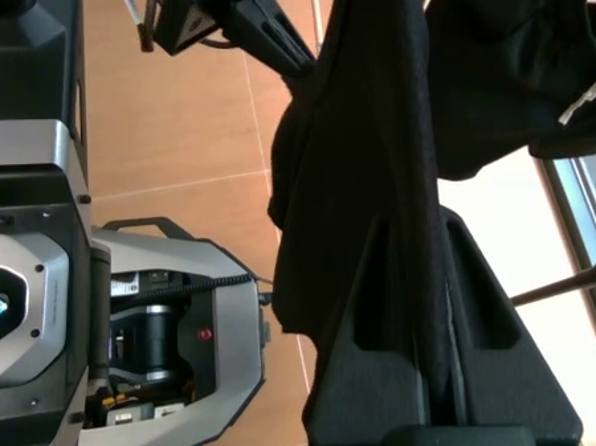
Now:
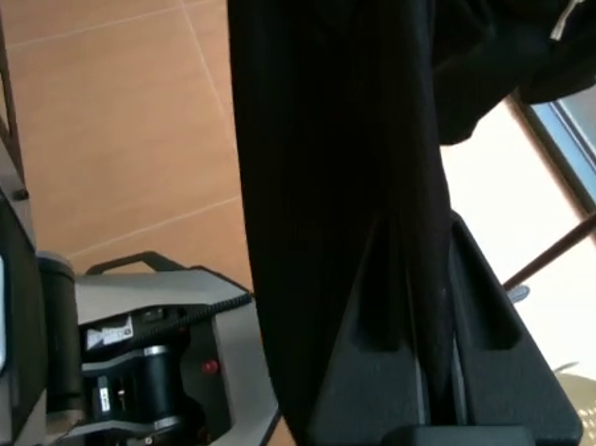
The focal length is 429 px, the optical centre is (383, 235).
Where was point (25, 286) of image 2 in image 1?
[81, 279]
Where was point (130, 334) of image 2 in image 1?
[136, 290]
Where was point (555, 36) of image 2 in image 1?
[562, 120]
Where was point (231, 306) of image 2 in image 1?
[231, 282]
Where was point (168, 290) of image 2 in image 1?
[176, 257]
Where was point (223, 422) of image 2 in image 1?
[209, 385]
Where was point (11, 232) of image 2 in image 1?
[76, 234]
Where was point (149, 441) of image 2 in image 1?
[138, 387]
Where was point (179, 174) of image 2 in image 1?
[199, 140]
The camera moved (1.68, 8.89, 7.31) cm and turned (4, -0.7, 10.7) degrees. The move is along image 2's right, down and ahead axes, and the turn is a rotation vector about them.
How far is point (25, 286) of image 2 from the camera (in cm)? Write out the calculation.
Same point in image 1: (81, 279)
Lens distortion: small
With the camera's turn undone = (81, 279) rotated by (-4, 0.7, -10.7) degrees = (101, 364)
Shift in y = 364 - 286 = 78 px
Pixels from centre = 364 - 235 = 129 px
Depth = (focal length × move down - pixels from centre × move ahead) / shift = (429 × 8.89 - 129 × 7.31) / 78 = (3813.81 - 942.99) / 78 = 2870.82 / 78 = 36.8 cm
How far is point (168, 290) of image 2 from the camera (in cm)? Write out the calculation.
Same point in image 1: (176, 257)
Lens distortion: small
With the camera's turn undone = (176, 257) rotated by (-4, 0.7, -10.7) degrees = (191, 325)
Shift in y = 325 - 290 = 35 px
Pixels from centre = 325 - 235 = 90 px
Depth = (focal length × move down - pixels from centre × move ahead) / shift = (429 × 8.89 - 90 × 7.31) / 35 = (3813.81 - 657.9) / 35 = 3155.91 / 35 = 90.2 cm
